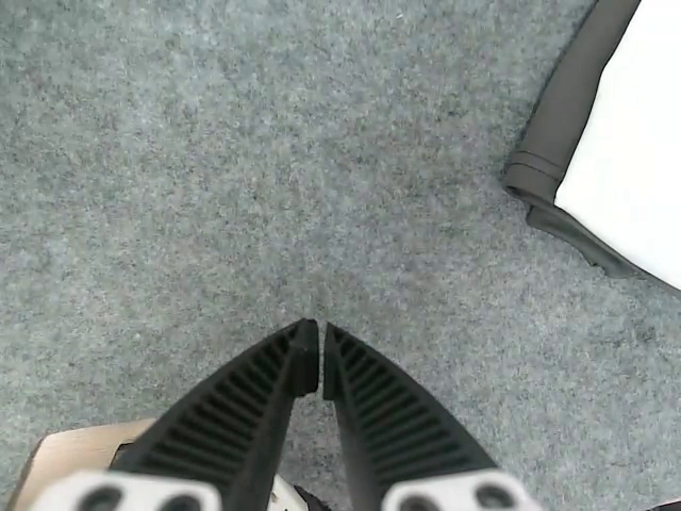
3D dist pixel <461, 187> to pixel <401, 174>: 3 centimetres.
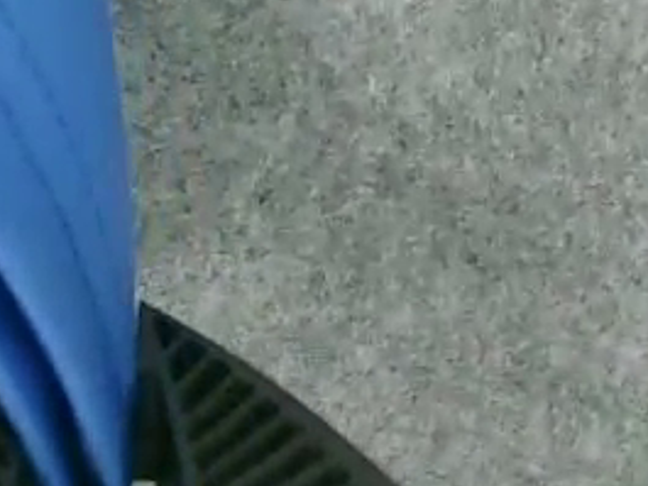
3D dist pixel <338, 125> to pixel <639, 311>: 10 centimetres.
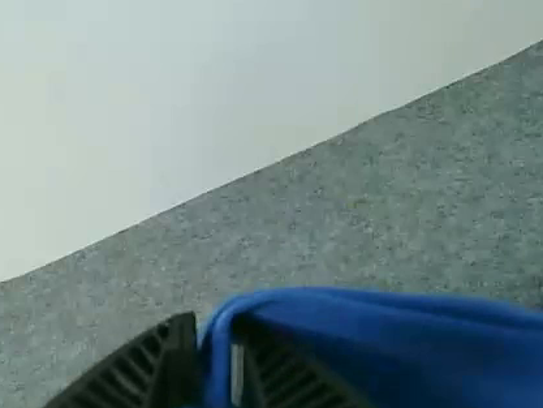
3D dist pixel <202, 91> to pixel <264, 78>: 6 centimetres.
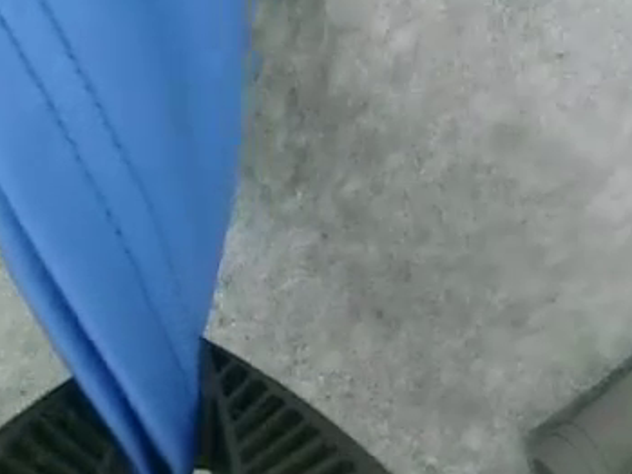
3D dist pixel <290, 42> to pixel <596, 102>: 12 centimetres.
